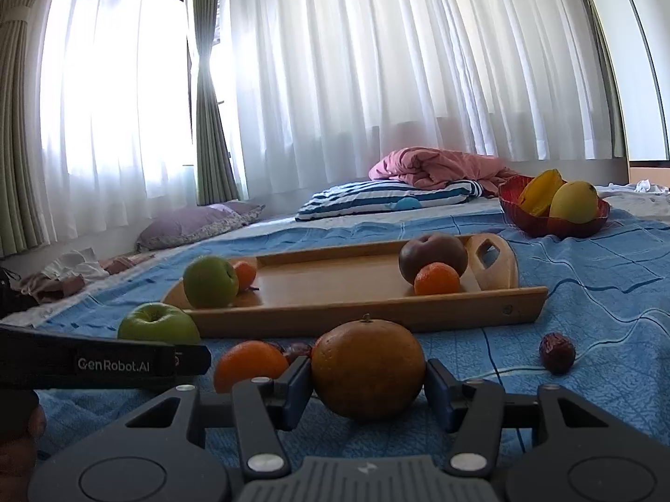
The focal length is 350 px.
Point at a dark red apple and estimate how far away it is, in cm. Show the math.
Location: (423, 250)
Opposite edges: (398, 262), (466, 251)
Span in pixels = √((466 − 398)² + (262 − 251)²) = 69 px
Actual span ≈ 6.4 cm
Depth = focal length × actual span / span in pixels = 350 × 6.4 / 69 = 32.5 cm
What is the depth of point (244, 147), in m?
1.847
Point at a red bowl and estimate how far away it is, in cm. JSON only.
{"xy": [534, 225], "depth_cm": 52.9}
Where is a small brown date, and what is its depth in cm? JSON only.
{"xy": [557, 349], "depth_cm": 16.2}
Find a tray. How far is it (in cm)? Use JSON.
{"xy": [309, 292], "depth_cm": 37.1}
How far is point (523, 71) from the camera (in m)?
1.493
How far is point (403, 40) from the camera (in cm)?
155.7
